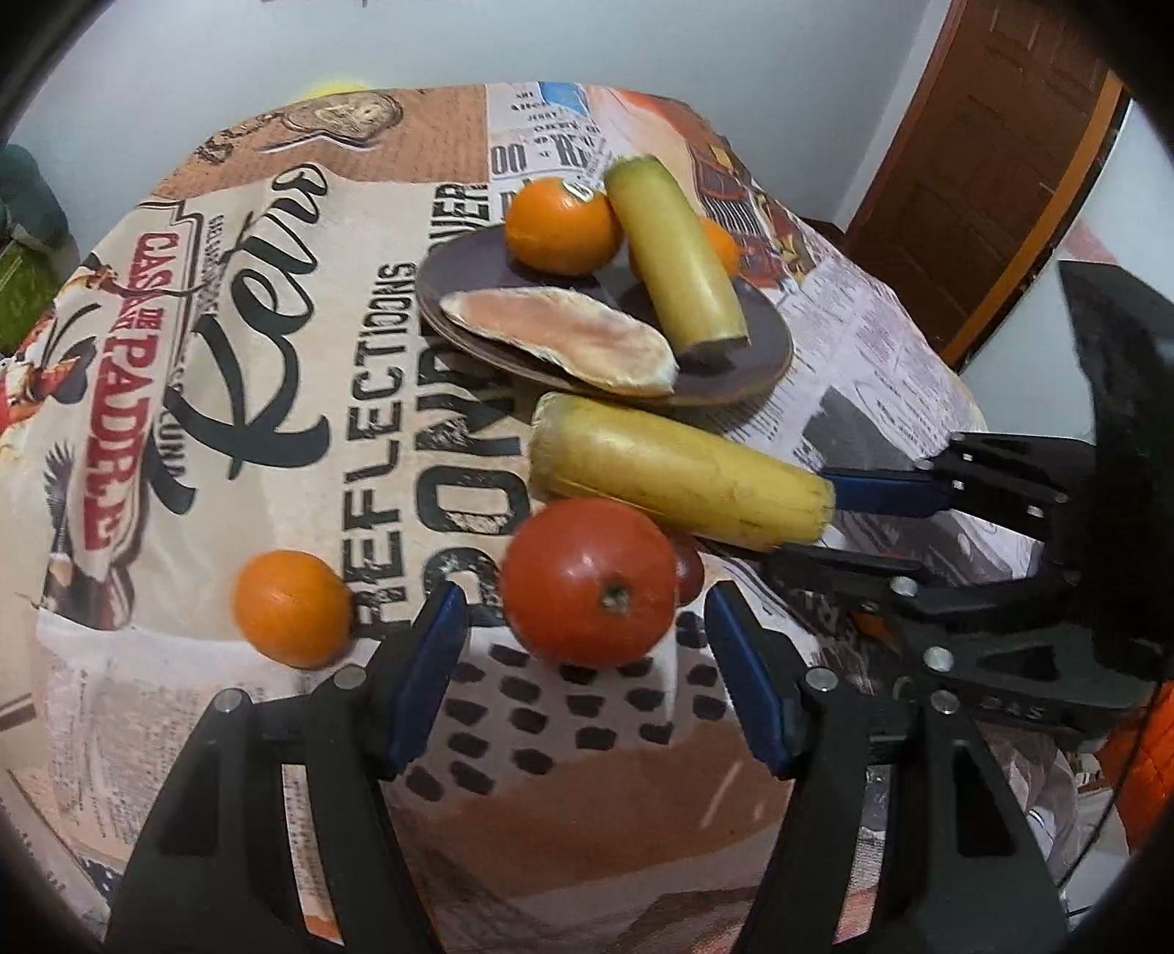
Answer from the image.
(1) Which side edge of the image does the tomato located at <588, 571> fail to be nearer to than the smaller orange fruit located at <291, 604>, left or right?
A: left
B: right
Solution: A
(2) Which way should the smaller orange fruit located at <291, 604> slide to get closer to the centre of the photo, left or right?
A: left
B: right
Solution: B
